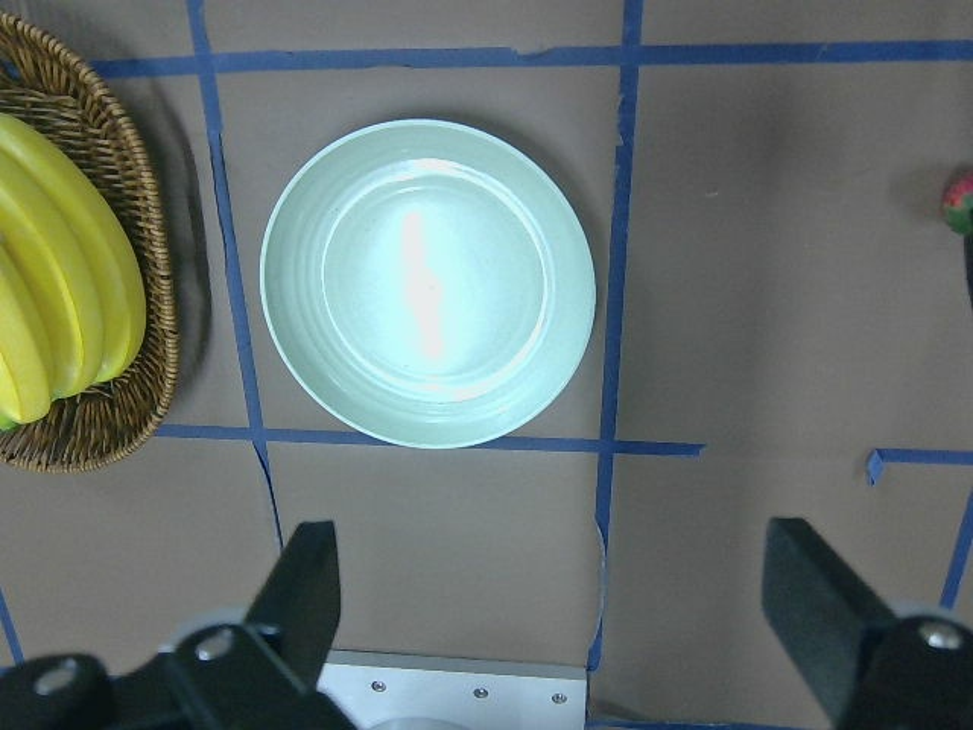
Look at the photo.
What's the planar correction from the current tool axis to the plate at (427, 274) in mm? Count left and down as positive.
[60, -35]

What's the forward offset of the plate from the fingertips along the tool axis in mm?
279

